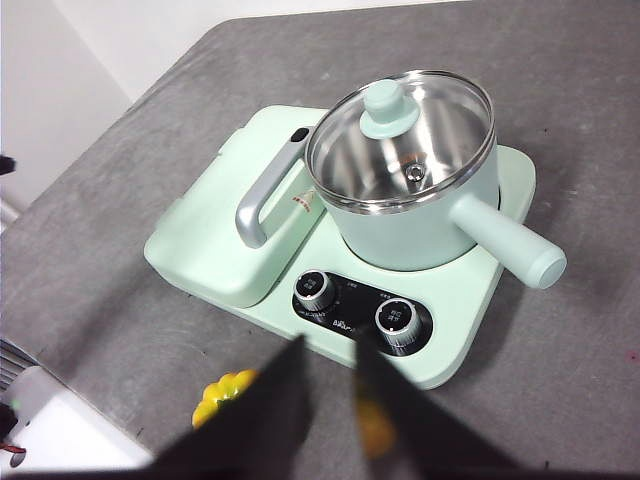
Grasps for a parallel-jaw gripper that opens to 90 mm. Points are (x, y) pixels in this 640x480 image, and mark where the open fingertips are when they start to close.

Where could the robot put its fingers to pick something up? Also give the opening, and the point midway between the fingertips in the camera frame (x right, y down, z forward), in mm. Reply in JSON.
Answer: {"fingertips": [[364, 310], [438, 342]], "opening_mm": 68, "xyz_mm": [57, 70, 361]}

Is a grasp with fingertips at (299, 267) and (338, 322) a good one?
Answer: Yes

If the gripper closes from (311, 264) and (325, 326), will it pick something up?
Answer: Yes

